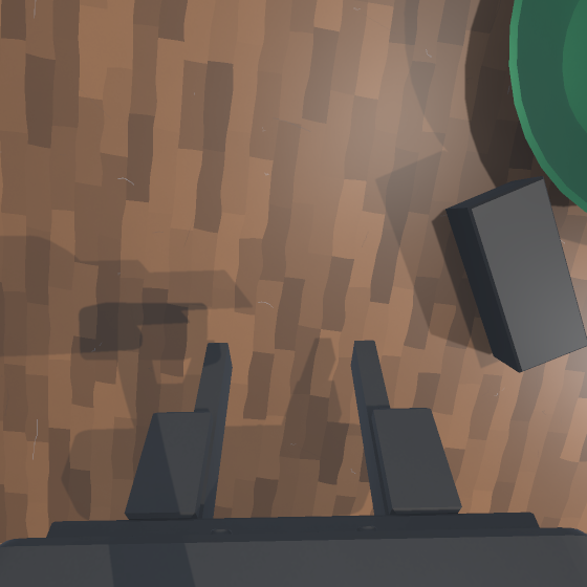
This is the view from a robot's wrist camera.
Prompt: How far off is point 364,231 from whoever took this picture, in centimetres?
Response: 17.4 cm

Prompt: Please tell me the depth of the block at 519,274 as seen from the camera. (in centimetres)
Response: 15.7 cm

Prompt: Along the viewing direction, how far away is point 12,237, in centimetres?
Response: 17.0 cm

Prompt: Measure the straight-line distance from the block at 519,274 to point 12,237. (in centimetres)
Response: 22.1 cm

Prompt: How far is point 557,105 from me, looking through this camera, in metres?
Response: 0.159 m

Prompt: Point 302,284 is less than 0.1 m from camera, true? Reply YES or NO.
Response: NO

